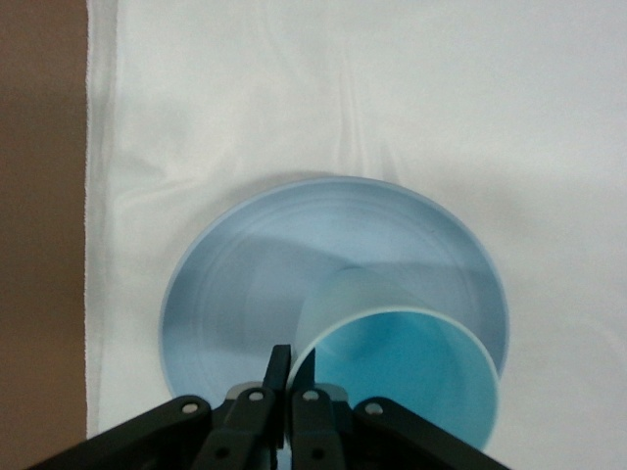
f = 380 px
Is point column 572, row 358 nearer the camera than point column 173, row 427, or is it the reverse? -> Point column 173, row 427.
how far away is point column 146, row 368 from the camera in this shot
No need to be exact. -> About 0.24 metres.
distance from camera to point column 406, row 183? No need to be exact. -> About 0.21 metres.
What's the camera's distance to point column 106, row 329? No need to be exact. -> About 0.23 metres.
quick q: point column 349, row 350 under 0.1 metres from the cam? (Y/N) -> N.
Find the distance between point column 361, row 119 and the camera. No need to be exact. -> About 0.20 metres.
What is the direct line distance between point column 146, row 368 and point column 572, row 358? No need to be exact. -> About 0.28 metres.
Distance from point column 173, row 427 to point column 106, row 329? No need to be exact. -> About 0.16 metres.
